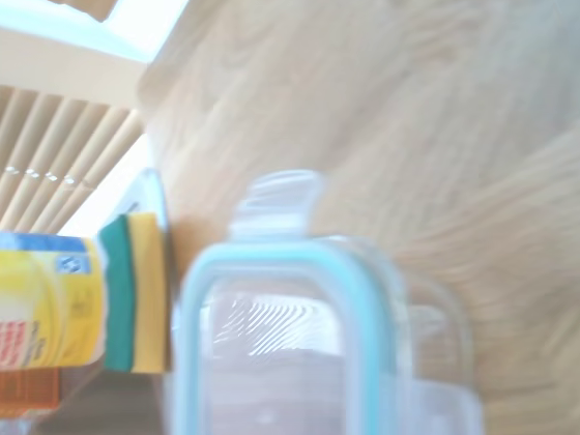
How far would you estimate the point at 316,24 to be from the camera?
0.312 metres

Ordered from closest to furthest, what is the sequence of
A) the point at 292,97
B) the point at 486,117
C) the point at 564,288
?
the point at 564,288
the point at 486,117
the point at 292,97

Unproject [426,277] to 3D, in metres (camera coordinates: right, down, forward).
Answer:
(0.054, 0.024, 0.246)

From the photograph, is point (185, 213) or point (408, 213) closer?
point (408, 213)

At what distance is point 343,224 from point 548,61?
0.371ft

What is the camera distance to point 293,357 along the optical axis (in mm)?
253

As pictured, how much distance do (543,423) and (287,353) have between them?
9.8cm

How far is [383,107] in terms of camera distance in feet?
0.887

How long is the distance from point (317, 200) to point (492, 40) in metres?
0.111

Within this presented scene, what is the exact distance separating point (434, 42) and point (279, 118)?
0.106m

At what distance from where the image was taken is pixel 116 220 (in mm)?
413

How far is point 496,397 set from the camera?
218 millimetres

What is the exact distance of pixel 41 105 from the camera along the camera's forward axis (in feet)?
1.903

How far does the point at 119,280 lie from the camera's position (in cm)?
40.9

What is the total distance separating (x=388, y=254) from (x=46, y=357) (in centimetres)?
31.6

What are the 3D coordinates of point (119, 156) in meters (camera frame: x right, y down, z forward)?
(-0.185, -0.066, 0.674)

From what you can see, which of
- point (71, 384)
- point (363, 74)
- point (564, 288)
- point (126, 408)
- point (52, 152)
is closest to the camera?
point (564, 288)

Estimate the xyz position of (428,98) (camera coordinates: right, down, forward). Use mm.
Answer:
(56, -48, 251)

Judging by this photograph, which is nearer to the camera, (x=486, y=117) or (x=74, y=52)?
(x=486, y=117)

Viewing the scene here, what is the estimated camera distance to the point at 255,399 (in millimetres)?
273

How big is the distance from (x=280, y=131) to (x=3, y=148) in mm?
411

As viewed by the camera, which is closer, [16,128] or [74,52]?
[74,52]

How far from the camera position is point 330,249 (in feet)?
0.671
